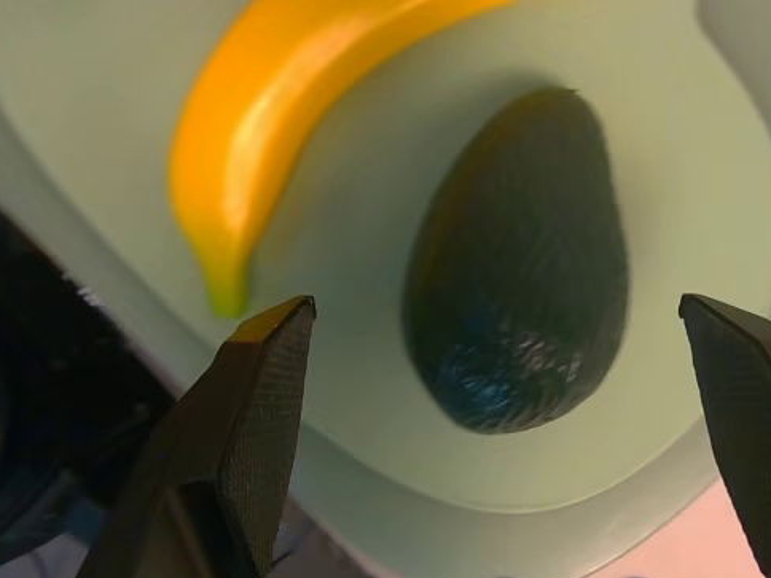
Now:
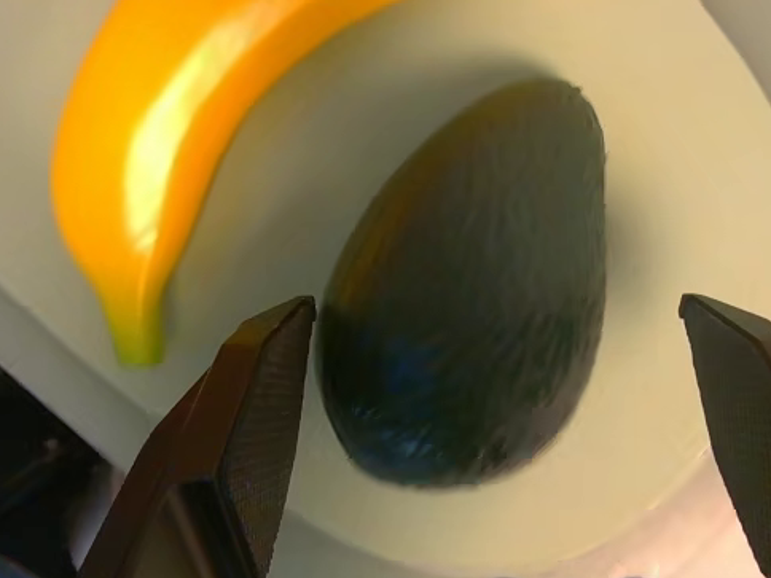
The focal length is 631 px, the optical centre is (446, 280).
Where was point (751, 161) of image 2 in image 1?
[742, 163]
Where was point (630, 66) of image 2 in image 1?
[637, 82]
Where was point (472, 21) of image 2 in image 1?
[505, 45]
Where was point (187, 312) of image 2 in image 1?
[262, 280]
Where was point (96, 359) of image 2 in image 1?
[188, 316]
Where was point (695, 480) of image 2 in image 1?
[688, 439]
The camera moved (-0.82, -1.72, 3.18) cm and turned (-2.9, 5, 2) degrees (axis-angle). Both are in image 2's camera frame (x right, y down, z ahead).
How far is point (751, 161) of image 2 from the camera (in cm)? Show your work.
Match in image 1: (742, 163)
Lens distortion: small
With the camera's turn undone = (742, 163) rotated by (2.9, -5, -2) degrees = (675, 125)
Parallax in x = 675 - 751 = -76 px
Pixels from centre = 675 - 446 = 229 px
Depth = (focal length * move right - pixels from centre * move ahead) / parallax = (631 * (-0.82) - 229 * 3.18) / (-76) = (-517.42 - 728.22) / (-76) = -1245.64 / (-76) = 16.4 cm
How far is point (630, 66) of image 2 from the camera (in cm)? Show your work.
Match in image 1: (637, 82)
Lens distortion: small
With the camera's turn undone = (637, 82) rotated by (2.9, -5, -2) degrees = (574, 45)
Parallax in x = 574 - 630 = -56 px
Pixels from centre = 574 - 446 = 128 px
Depth = (focal length * move right - pixels from centre * move ahead) / parallax = (631 * (-0.82) - 128 * 3.18) / (-56) = (-517.42 - 407.04) / (-56) = -924.46 / (-56) = 16.5 cm
